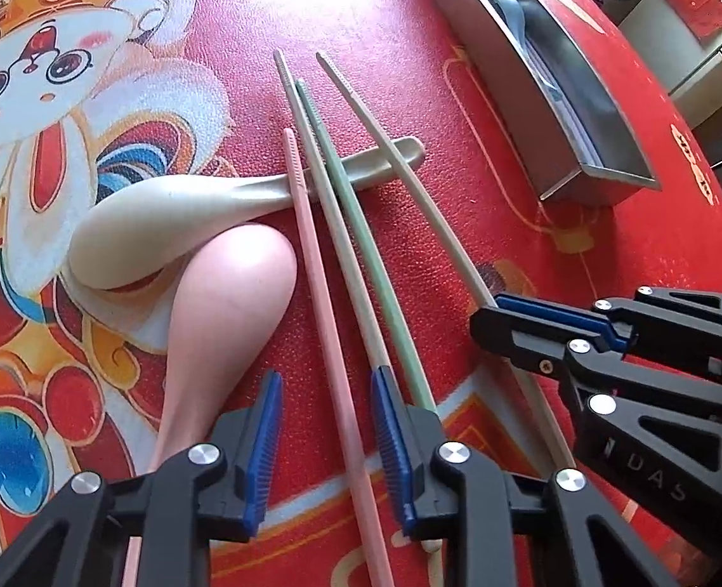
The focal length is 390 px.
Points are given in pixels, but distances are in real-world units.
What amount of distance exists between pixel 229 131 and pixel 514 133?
0.161 meters

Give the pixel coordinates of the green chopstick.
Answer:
[365,253]

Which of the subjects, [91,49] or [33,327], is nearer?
[33,327]

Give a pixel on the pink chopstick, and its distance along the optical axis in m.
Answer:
(327, 310), 0.134 m

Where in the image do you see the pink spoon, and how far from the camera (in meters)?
(224, 316), 0.115 meters

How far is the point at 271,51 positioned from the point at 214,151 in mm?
76

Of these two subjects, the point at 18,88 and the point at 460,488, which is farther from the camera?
the point at 18,88

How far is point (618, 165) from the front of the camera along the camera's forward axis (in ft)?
0.714

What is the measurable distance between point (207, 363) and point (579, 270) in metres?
0.192

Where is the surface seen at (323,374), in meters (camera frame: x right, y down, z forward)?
(-0.013, 0.029, 0.137)

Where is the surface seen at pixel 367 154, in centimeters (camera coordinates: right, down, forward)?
(0.3, -5.8, 15.8)

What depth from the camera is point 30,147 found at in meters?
0.121

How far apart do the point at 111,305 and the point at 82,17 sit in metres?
0.196

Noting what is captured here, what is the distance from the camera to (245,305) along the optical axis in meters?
0.119

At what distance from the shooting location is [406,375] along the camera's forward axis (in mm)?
140

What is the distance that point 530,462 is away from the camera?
0.497ft

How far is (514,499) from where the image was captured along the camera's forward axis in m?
0.069

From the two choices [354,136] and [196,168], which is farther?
[354,136]

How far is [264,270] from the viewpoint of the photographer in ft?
0.417

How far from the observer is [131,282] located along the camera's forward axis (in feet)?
0.395
